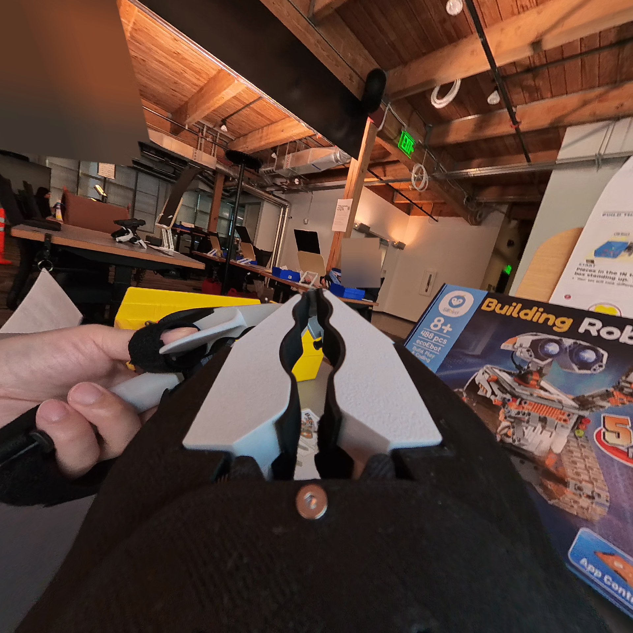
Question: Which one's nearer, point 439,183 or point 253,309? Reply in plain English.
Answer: That would be point 253,309.

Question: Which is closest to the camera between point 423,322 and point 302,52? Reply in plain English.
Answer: That would be point 423,322.

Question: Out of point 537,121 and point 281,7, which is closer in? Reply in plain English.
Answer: Point 281,7.

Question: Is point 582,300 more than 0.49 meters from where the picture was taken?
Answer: nope

